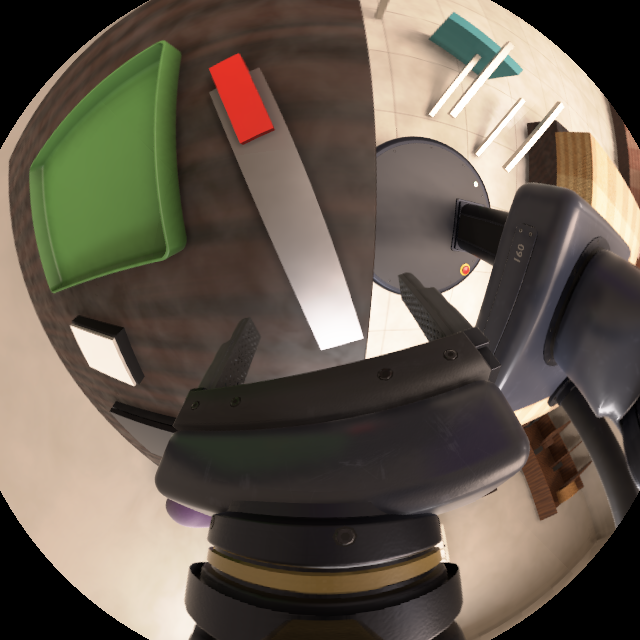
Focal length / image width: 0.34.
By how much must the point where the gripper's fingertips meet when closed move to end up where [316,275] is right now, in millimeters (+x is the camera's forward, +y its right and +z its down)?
(5, -6, -24)

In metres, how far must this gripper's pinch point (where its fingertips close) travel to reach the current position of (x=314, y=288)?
0.020

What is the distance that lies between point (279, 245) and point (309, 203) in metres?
0.037

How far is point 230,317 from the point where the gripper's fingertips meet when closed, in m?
0.093

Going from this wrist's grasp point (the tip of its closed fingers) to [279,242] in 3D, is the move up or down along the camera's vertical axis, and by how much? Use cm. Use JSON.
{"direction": "up", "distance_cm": 4.6}

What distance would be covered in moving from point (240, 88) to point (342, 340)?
219 millimetres

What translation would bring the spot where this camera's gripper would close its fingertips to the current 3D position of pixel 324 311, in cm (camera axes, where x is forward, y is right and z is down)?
(2.2, 0.0, 0.2)

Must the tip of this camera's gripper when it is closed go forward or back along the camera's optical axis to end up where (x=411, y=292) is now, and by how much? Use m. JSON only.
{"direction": "back", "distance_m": 0.037}

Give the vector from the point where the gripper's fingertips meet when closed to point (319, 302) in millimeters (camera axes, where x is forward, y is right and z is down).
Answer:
(17, -4, -5)

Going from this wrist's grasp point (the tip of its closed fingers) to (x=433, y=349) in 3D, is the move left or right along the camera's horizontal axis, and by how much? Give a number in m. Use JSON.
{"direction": "right", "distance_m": 0.032}

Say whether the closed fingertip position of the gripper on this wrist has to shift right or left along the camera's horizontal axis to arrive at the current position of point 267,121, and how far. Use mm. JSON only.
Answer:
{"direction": "left", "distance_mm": 37}

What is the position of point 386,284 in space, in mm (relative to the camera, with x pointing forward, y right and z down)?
(731, 232, -124)

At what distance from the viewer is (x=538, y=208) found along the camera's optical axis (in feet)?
0.331

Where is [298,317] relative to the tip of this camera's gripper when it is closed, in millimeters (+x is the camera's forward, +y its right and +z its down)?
(34, -22, 7)

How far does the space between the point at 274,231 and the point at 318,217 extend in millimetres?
32

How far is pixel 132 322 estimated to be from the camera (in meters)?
0.196

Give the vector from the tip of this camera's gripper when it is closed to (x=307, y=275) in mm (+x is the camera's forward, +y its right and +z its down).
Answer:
(5, -13, -24)

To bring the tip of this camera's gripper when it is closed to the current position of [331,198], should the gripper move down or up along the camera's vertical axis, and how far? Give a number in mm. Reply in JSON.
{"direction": "up", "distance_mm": 77}

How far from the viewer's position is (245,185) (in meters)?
0.131

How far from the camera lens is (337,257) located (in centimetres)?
15.4
